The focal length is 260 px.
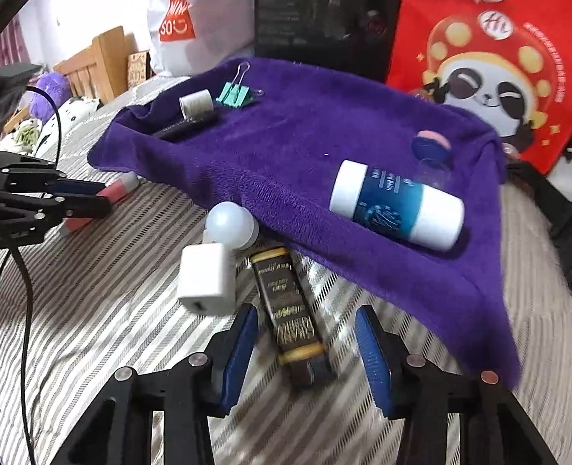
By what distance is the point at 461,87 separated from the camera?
19.1 cm

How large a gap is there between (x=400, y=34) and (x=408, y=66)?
0.039 m

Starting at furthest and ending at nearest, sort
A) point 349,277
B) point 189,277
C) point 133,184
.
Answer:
point 133,184, point 349,277, point 189,277

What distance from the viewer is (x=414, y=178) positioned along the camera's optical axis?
0.185 meters

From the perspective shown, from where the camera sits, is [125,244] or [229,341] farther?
[125,244]

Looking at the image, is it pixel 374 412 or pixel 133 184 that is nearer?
pixel 374 412

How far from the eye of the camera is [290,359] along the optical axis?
0.347 feet

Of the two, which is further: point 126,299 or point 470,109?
point 470,109

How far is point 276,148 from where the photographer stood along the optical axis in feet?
0.676

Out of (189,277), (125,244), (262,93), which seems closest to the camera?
(189,277)

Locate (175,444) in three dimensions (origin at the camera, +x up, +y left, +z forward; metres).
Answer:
(-0.049, 0.027, 0.041)

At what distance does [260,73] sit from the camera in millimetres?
288

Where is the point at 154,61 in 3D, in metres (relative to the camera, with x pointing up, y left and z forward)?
(0.329, 0.260, 0.367)

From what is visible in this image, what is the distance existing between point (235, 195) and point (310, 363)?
0.096 metres

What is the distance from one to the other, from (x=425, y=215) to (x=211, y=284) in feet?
0.371

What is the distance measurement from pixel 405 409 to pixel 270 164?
177mm

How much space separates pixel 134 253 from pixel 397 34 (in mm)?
322

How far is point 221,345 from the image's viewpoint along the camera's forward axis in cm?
8.4

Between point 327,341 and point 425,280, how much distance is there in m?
0.056

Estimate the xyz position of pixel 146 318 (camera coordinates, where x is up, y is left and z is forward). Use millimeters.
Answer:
(-48, 81, 126)

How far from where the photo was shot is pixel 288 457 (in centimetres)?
8.3

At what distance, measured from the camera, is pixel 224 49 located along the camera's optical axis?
12.77 inches

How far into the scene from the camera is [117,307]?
0.129 meters
